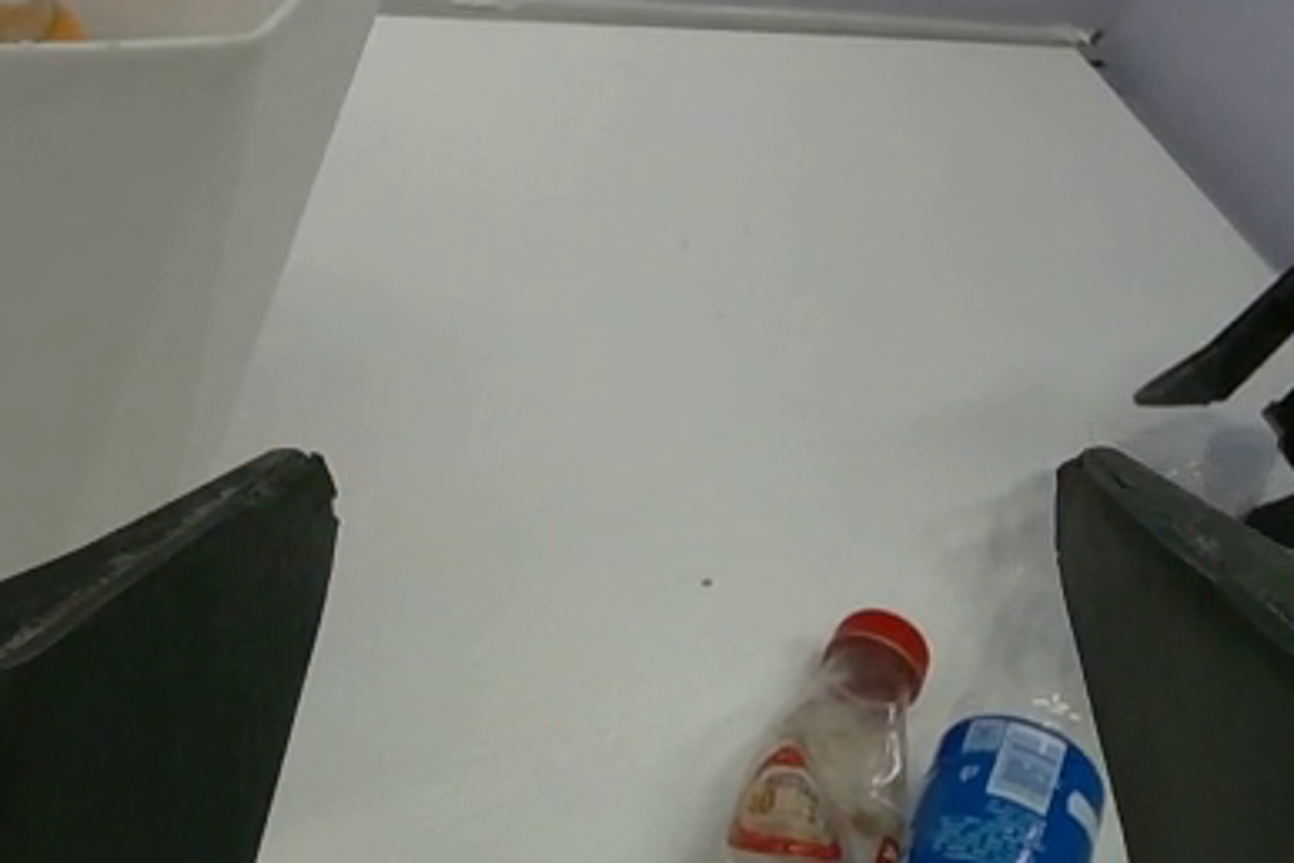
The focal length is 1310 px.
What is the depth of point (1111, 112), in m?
0.984
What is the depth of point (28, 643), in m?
0.089
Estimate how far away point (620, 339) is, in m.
0.621
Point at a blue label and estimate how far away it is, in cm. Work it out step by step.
Pixel: (1014, 801)
Opposite edges: (925, 795), (1090, 850)
Apparent size = √((1090 − 925)² + (850 − 795)²) = 174 px
Real size ≈ 5.9 cm
Depth = focal length × real size ÷ apparent size = 1310 × 5.9 ÷ 174 = 44.4 cm
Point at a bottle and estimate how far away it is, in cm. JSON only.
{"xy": [814, 837], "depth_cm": 42.3}
